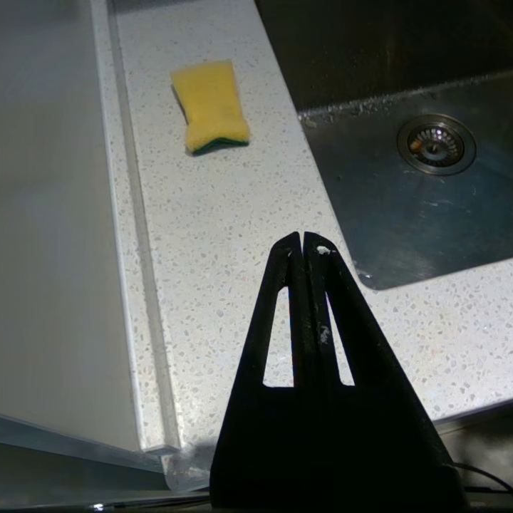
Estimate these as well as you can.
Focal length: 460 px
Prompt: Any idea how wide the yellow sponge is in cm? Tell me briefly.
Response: roughly 5.2 cm

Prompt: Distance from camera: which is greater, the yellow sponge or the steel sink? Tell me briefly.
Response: The steel sink lies farther out.

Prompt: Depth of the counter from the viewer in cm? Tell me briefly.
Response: Estimated at 38.1 cm.

